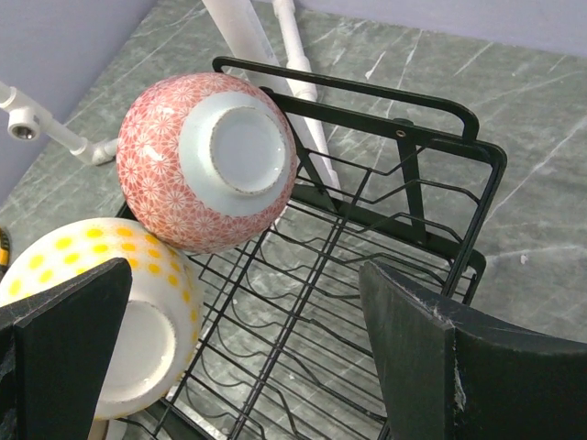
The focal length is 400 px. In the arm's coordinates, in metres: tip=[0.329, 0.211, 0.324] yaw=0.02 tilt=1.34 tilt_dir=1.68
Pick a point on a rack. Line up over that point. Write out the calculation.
Rack: pixel (280, 382)
Spot straight below the gripper: (364, 361)
Gap right in the image ≈ -0.091 m
Gap up in the image ≈ -0.018 m
Image right, in the arm's axes = (cos(yaw), sin(yaw)) = (cos(0.02), sin(0.02)) = (1.000, 0.020)
Image up, in the arm's axes = (-sin(yaw), cos(yaw)) = (-0.020, 1.000)
Move = gap right × image right + gap up × image up = -0.091 × (1.000, 0.020) + (-0.018) × (-0.020, 1.000) = (-0.091, -0.020) m
New position = tip + move = (0.329, 0.211) + (-0.091, -0.020) = (0.238, 0.191) m
Length of the move = √((-0.091)² + (-0.020)²) = 0.093 m
Lined up before moving (within 0.02 m)? 0.093 ≥ 0.02, so no
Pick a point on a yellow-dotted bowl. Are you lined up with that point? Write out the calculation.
Yellow-dotted bowl: pixel (161, 321)
Spot straight below the gripper: (364, 361)
Gap right in the image ≈ -0.064 m
Gap up in the image ≈ -0.006 m (as if seen from straight overhead; perspective puts the point's pixel above the landing spot)
Image right, in the arm's axes = (cos(yaw), sin(yaw)) = (cos(0.02), sin(0.02)) = (1.000, 0.020)
Image up, in the arm's axes = (-sin(yaw), cos(yaw)) = (-0.020, 1.000)
Move = gap right × image right + gap up × image up = -0.064 × (1.000, 0.020) + (-0.006) × (-0.020, 1.000) = (-0.064, -0.007) m
New position = tip + move = (0.329, 0.211) + (-0.064, -0.007) = (0.265, 0.204) m
Length of the move = √((-0.064)² + (-0.007)²) = 0.064 m
Lined up (within 0.02 m)? 0.064 ≥ 0.02, so no
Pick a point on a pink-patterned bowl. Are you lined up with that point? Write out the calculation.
Pink-patterned bowl: pixel (207, 164)
Spot straight below the gripper: (364, 361)
Gap right in the image ≈ -0.030 m
Gap up in the image ≈ 0.067 m
Image right, in the arm's axes = (cos(yaw), sin(yaw)) = (cos(0.02), sin(0.02)) = (1.000, 0.020)
Image up, in the arm's axes = (-sin(yaw), cos(yaw)) = (-0.020, 1.000)
Move = gap right × image right + gap up × image up = -0.030 × (1.000, 0.020) + 0.067 × (-0.020, 1.000) = (-0.031, 0.066) m
New position = tip + move = (0.329, 0.211) + (-0.031, 0.066) = (0.298, 0.277) m
Length of the move = √((-0.031)² + 0.066²) = 0.073 m
Lined up (within 0.02 m)? 0.073 ≥ 0.02, so no
